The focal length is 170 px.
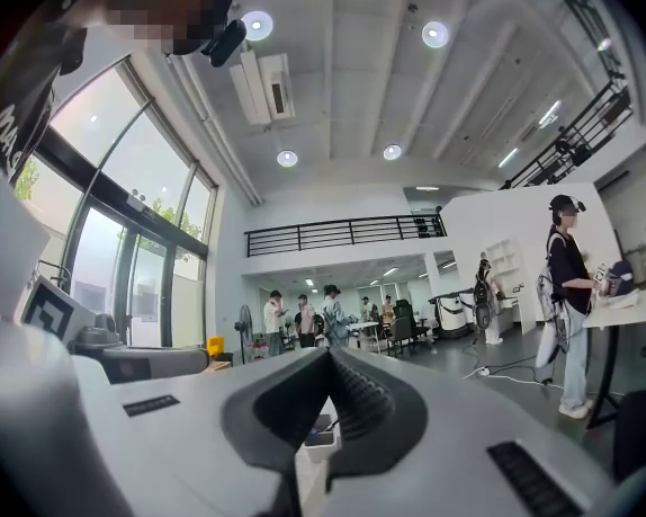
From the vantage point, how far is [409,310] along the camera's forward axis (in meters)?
3.356

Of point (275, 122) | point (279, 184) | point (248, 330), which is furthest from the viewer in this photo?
point (279, 184)

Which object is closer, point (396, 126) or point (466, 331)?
point (466, 331)

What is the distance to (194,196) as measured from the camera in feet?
9.969

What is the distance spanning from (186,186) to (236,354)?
3476mm

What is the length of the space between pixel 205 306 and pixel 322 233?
3.275 m

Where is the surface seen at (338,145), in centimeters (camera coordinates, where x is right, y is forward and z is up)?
(43.4, 470.5, 350.0)

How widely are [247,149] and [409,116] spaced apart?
15.555 ft

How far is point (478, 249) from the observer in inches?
117.52

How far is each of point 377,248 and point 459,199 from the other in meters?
2.518

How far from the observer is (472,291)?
3087 mm

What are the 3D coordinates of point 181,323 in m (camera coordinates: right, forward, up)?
(-2.383, 2.282, -1.067)

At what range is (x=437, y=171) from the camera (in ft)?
16.210

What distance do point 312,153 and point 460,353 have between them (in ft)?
20.327

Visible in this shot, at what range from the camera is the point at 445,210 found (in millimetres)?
4057

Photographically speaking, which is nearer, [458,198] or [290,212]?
[458,198]

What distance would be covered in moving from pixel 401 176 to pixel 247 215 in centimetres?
506.5

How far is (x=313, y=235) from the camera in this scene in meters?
4.593

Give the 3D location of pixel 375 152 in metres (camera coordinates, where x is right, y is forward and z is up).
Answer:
(1.718, 5.028, 3.585)

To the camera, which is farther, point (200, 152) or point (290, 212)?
point (290, 212)

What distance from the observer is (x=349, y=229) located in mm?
4597

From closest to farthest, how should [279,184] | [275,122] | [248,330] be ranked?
[248,330], [275,122], [279,184]

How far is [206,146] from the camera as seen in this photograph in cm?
280.4
